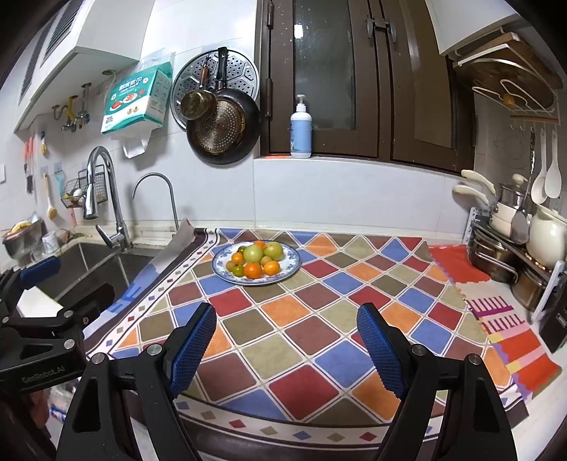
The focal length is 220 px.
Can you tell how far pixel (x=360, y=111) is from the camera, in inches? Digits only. 21.3
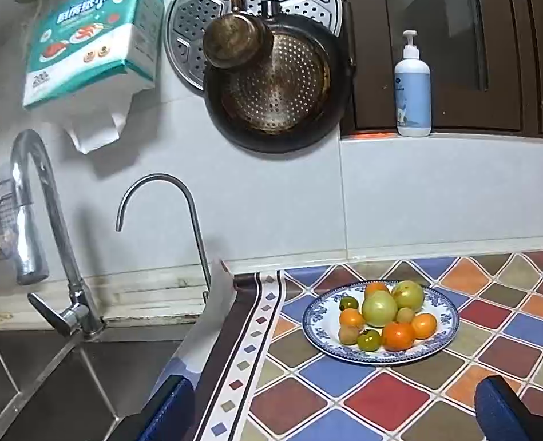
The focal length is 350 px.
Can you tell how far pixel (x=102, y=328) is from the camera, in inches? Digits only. 23.6
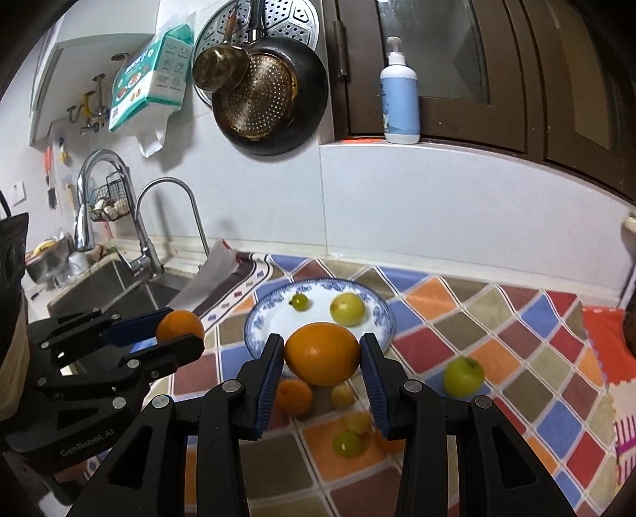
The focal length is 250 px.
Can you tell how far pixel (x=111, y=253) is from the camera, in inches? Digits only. 30.1
